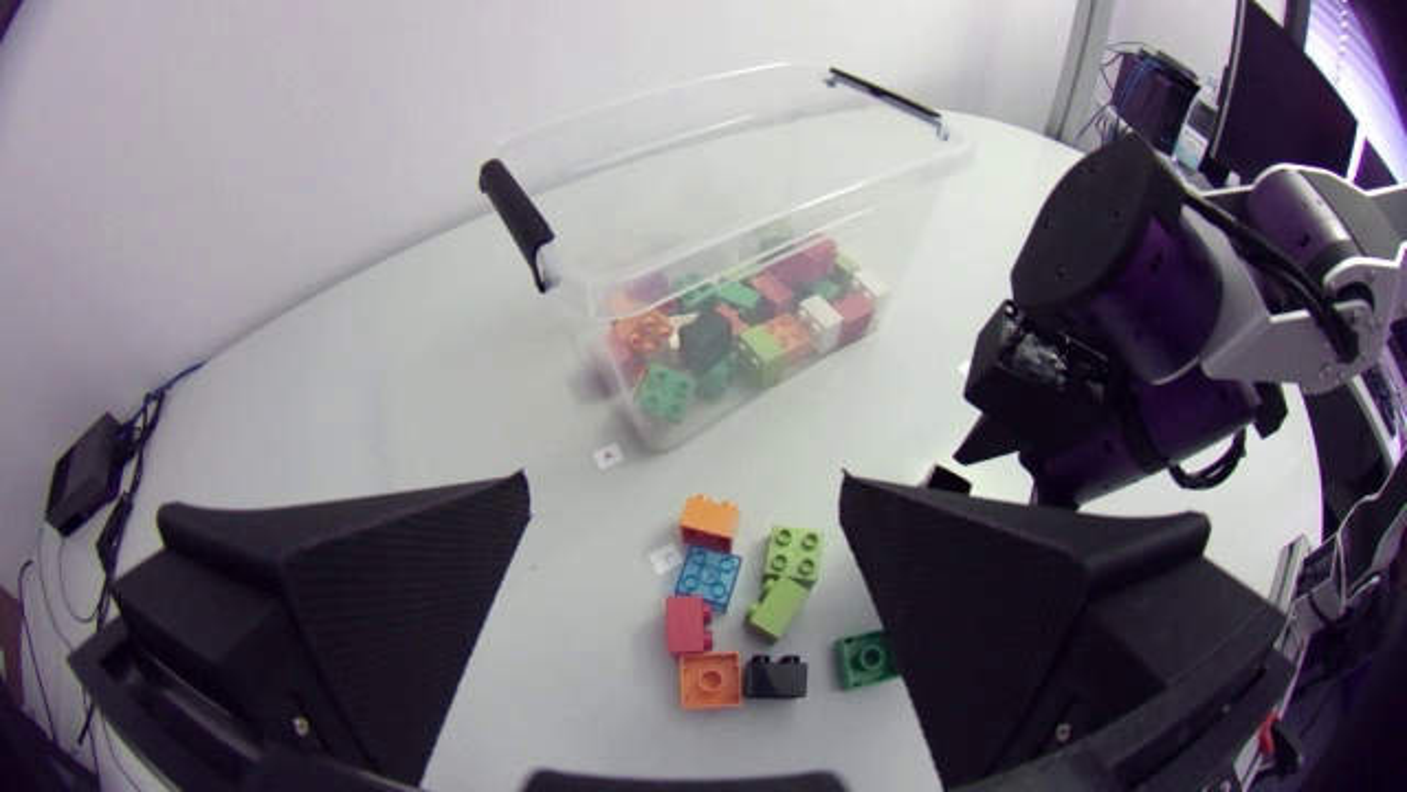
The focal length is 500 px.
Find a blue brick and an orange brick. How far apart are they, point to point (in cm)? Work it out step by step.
Blue brick: at (711, 568), depth: about 26.6 cm
Orange brick: at (711, 515), depth: about 27.5 cm
Gap across the image: about 3.0 cm
Depth gap = 27.5 - 26.6 = 0.9 cm
Straight-line distance = sqrt(gap across the image^2 + depth gap^2) = sqrt(3.0^2 + 0.9^2) = 3.1 cm
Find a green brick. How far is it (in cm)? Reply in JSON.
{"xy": [774, 608], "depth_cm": 23.7}
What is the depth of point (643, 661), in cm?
24.8
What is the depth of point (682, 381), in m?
0.283
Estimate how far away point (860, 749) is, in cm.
20.2
